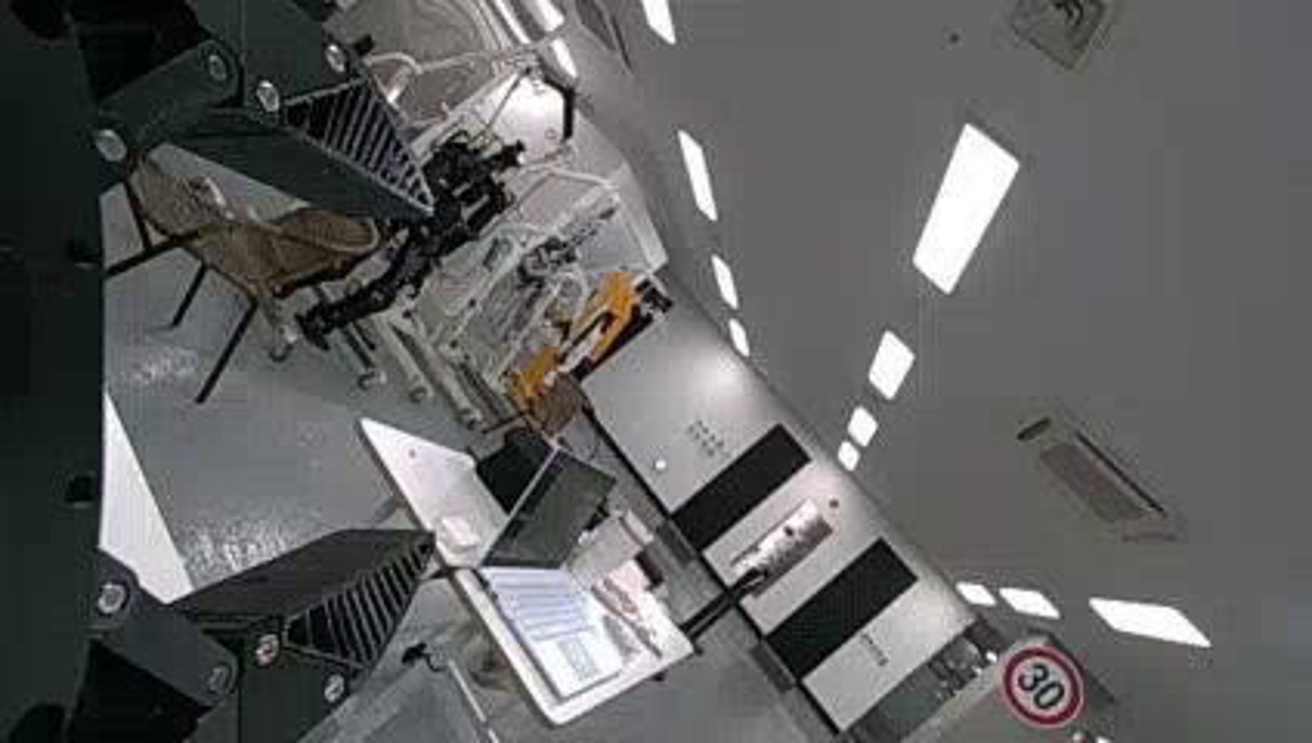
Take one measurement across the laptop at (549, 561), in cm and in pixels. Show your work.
Real span ≈ 34.2 cm
Endpoints: (544, 466), (556, 692)
Span in the image = √((556 − 544)² + (692 − 466)²) = 226 px
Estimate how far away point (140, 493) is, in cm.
49.7
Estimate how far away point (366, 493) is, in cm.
266.5
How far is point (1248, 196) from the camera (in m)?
1.905
